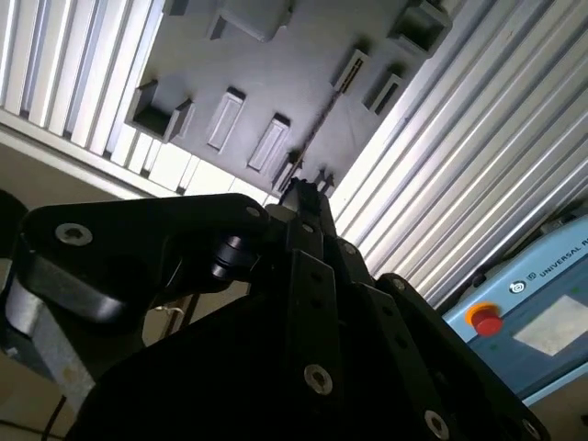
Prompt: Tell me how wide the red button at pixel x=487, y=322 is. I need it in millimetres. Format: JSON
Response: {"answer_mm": 27}

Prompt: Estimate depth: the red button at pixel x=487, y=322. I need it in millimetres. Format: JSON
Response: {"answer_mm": 385}

